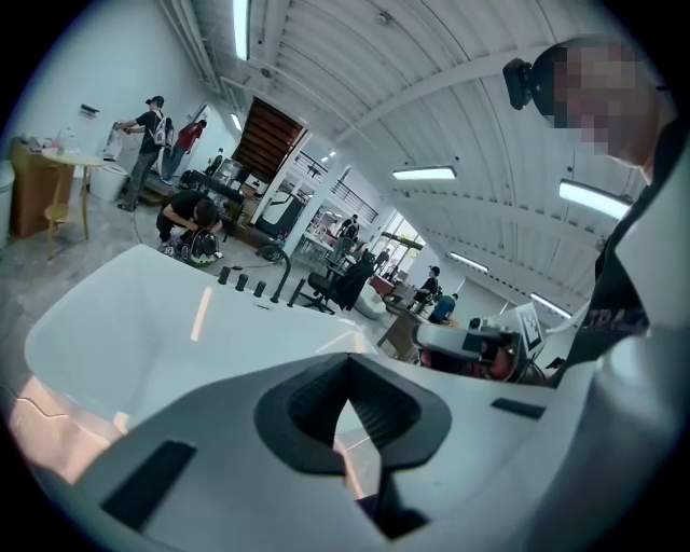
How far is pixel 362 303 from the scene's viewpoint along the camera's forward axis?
323.8cm

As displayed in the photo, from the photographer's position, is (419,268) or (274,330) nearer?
(274,330)

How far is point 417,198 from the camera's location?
9.867 feet

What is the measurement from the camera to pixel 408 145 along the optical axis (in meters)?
1.896

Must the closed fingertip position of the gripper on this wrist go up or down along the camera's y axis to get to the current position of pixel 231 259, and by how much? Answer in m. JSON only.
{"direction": "up", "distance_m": 0.284}

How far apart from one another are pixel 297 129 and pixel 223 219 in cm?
235.4

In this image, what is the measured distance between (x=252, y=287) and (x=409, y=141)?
9.352ft

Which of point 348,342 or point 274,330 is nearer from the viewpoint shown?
point 274,330

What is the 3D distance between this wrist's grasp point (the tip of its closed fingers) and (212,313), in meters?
0.854

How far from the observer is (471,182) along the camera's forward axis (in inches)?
68.89

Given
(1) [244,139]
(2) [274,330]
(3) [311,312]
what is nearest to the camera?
(2) [274,330]

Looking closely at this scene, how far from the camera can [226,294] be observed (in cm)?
67.8

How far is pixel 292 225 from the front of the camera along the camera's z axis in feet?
10.913

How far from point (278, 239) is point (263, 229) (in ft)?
1.416

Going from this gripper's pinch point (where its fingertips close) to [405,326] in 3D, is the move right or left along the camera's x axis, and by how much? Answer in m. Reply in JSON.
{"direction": "right", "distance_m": 0.824}

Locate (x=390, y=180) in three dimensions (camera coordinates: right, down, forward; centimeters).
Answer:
(100.2, -209.7, 319.5)

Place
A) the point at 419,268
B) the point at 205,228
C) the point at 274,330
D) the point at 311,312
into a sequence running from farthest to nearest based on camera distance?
1. the point at 419,268
2. the point at 205,228
3. the point at 311,312
4. the point at 274,330

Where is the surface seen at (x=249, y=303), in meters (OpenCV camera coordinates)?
(-0.477, 0.138, 0.740)

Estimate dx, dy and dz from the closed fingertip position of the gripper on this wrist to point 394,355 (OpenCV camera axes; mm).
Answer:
(674, 1052, 1974)

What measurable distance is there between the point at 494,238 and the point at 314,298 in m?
3.492

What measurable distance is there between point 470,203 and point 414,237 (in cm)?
242.1

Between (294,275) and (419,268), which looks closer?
(294,275)

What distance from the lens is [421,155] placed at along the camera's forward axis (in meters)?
1.952

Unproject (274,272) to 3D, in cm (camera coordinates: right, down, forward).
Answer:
(-113.3, -6.2, 248.6)

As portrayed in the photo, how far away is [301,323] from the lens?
2.915 feet

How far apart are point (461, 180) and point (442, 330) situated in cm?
273.1

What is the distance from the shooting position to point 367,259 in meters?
2.151
